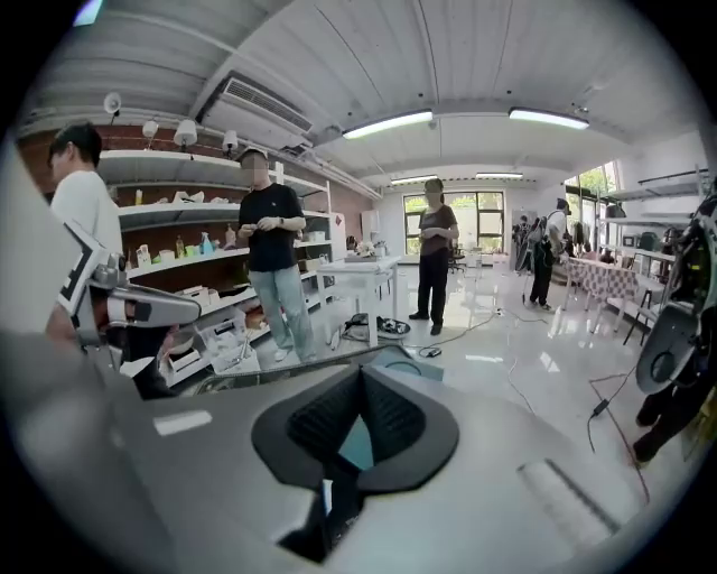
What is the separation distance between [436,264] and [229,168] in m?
2.288

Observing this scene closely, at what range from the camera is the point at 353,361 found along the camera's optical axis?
1.528 feet

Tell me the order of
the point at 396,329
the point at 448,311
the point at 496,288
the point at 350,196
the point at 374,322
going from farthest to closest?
the point at 350,196, the point at 496,288, the point at 448,311, the point at 396,329, the point at 374,322

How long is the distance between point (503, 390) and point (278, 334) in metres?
1.844

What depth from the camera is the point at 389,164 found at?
3667 mm

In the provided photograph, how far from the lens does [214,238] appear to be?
1556 mm

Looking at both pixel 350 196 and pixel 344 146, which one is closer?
pixel 344 146

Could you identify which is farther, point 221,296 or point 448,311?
point 448,311

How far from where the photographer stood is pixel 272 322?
133.9 cm

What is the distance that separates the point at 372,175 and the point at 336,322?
3.795 m

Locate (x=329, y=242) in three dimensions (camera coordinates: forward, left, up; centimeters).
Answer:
(269.5, 53.0, 64.2)

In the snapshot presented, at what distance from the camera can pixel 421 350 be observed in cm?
141.8

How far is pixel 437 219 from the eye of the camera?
1.518 m

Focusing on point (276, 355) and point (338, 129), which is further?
point (338, 129)

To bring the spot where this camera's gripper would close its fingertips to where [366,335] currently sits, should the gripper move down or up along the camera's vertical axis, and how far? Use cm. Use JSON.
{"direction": "down", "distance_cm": 49.0}

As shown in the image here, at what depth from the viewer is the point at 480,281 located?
327.8cm

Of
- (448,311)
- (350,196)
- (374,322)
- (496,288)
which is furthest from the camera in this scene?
(350,196)

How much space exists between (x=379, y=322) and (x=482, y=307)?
155.1 cm

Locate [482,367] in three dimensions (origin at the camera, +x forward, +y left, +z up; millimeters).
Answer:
(1096, -958, -683)

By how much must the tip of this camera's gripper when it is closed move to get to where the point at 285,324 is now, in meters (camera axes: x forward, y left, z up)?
(1.320, 0.693, -0.335)

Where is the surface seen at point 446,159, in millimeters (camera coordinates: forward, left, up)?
(3114, -1916, 2783)

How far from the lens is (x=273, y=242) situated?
3.617 ft

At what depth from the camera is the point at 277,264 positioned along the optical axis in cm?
112.9

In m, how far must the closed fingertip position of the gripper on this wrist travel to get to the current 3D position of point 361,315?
1.888

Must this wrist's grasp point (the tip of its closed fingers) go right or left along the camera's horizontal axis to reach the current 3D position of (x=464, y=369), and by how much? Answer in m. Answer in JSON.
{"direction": "right", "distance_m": 0.807}

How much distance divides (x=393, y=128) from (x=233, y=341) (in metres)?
3.643

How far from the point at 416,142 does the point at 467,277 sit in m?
3.189
